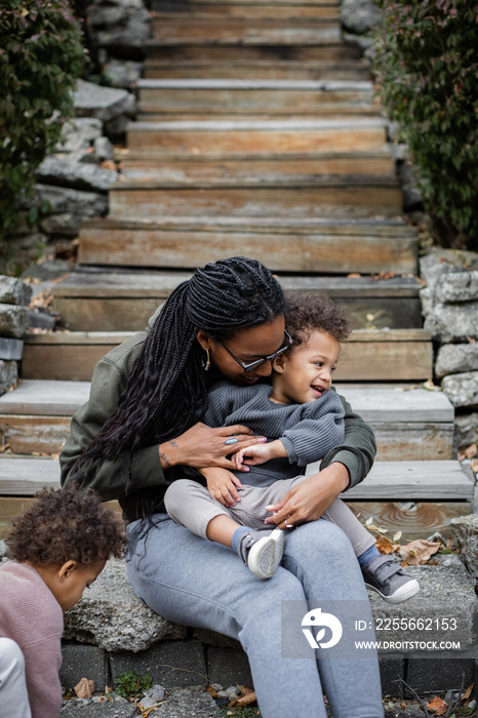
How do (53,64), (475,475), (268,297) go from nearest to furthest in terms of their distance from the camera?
(268,297) → (475,475) → (53,64)

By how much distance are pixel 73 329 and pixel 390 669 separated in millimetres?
2488

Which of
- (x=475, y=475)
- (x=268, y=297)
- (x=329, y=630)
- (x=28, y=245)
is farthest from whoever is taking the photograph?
(x=28, y=245)

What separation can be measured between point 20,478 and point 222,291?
1.35 meters

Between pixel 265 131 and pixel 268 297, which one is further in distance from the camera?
pixel 265 131

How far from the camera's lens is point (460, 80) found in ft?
11.2

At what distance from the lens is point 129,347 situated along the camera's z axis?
2.20 meters

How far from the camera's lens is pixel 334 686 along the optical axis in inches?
64.8

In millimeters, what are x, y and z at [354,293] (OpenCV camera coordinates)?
(673, -380, 3719)

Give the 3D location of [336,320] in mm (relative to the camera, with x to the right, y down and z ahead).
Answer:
(347, -136, 2256)

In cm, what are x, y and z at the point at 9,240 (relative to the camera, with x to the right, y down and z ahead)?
(-162, -84, 451)

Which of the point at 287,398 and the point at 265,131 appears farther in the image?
the point at 265,131

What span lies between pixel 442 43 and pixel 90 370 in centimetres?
260

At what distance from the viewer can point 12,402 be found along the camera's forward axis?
10.1 ft

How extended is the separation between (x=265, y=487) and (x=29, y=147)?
9.17 feet

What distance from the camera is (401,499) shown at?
8.96 ft

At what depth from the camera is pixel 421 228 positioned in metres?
4.46

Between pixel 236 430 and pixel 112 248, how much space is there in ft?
7.79

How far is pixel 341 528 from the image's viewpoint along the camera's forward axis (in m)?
2.03

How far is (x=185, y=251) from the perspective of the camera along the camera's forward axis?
4.13 metres

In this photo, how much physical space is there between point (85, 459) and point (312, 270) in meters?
2.43

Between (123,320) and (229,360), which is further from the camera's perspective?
(123,320)

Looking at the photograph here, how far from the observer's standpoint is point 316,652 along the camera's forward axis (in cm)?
171
